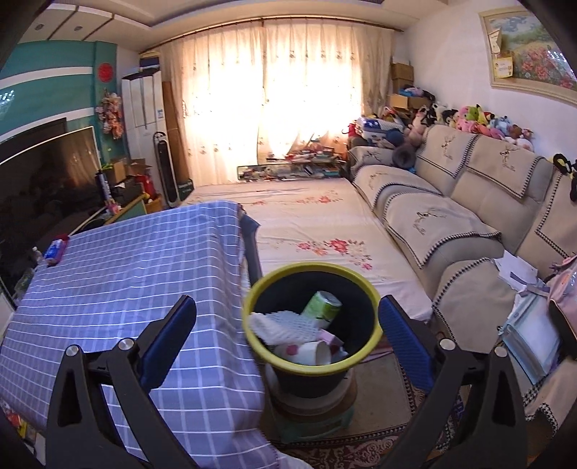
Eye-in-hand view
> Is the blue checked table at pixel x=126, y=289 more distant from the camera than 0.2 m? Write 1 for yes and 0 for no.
1
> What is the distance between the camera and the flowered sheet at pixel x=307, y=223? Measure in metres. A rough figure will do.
roughly 1.58 m
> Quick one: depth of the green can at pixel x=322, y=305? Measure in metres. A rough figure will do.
roughly 0.40 m
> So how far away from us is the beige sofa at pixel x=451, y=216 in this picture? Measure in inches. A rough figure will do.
roughly 37 in
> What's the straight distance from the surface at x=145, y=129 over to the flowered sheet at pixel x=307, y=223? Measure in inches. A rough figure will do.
roughly 87 in
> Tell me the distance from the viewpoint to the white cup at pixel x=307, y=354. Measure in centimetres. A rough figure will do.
roughly 31 cm
